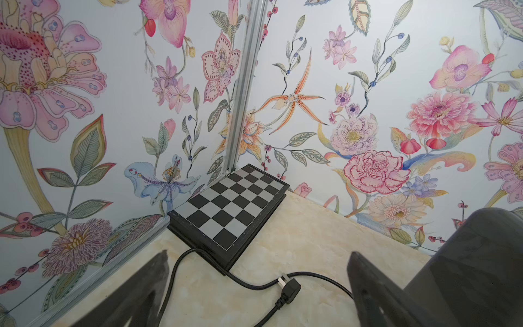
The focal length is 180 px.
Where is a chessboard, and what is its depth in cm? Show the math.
Location: (222, 217)
Opposite edges: (205, 189), (259, 230)
Size in pixels = √((259 − 205)² + (230 − 189)²) = 68 px
Real size ≈ 16.2 cm
Distance from the camera = focal length × real size ÷ size in pixels = 180 × 16.2 ÷ 68 = 42.9 cm
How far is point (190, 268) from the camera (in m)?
0.324
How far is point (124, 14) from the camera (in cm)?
24.0
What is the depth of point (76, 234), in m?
0.282
